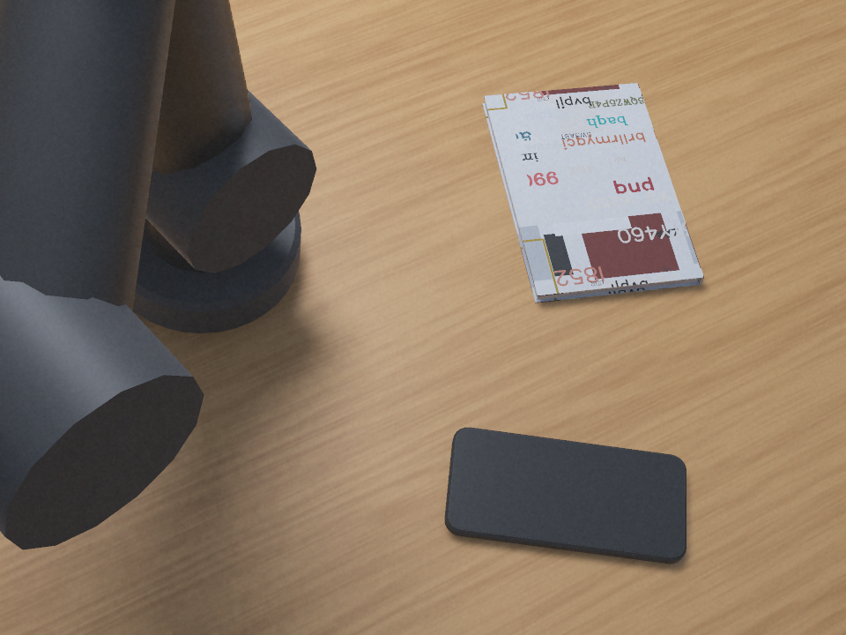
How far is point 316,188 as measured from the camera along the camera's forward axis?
0.983m

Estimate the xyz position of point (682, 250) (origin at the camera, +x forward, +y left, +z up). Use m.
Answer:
(0.975, -0.181, 0.046)

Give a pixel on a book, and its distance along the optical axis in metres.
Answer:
[589,192], 0.993 metres

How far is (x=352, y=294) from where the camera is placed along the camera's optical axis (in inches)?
37.05

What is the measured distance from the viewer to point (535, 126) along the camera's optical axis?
101.9 cm

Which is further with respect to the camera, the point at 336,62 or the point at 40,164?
the point at 336,62

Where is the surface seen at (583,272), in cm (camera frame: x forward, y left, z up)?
(95.7, -11.0, 3.1)

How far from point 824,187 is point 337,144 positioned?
1.177 ft

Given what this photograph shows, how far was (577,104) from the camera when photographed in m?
1.034

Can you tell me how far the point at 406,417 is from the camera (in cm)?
89.7

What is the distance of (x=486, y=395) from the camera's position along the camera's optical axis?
35.86 inches

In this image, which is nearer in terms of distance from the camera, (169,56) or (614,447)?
(169,56)

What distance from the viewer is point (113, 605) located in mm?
815

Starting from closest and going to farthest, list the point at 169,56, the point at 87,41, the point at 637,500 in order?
the point at 87,41 < the point at 169,56 < the point at 637,500

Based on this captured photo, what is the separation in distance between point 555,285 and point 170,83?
0.331 m

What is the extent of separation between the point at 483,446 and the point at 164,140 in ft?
0.909

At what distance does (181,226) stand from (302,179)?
8.7 cm

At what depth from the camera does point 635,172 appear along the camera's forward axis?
1.006 m
